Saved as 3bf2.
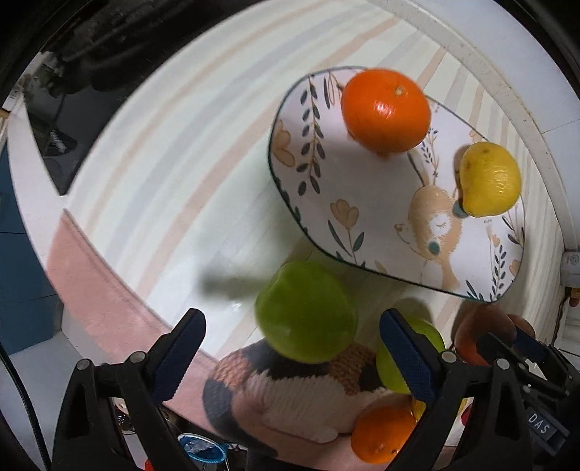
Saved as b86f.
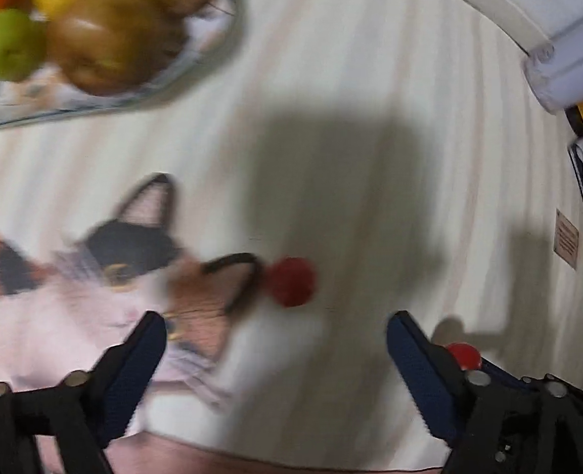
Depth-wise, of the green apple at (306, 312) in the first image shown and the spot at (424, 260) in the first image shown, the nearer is the green apple at (306, 312) in the first image shown.
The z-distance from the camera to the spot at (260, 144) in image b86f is 17.4 centimeters.
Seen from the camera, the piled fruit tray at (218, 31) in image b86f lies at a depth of 14.6 centimeters.
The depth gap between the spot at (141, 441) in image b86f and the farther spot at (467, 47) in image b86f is 8.5 centimeters.
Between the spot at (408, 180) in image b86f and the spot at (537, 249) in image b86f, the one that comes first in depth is the spot at (408, 180) in image b86f.
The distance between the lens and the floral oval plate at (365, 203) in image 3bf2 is 14.7 centimeters.
